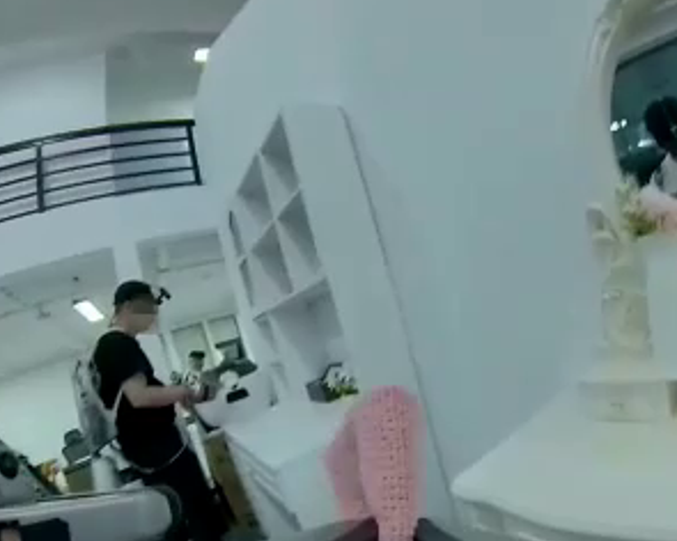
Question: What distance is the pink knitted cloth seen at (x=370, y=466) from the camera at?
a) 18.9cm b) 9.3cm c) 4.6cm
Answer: b

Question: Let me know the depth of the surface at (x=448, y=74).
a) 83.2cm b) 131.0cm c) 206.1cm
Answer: a

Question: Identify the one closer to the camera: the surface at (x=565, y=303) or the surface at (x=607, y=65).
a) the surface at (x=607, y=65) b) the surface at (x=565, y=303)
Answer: a

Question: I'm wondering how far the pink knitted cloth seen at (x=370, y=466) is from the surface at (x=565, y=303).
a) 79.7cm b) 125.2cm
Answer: a

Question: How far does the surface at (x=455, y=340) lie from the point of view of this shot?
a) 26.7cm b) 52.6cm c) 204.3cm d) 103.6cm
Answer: d

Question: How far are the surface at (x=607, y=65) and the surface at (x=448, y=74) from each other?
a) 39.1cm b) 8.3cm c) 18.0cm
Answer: a

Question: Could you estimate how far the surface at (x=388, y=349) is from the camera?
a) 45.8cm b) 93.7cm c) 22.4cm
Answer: b

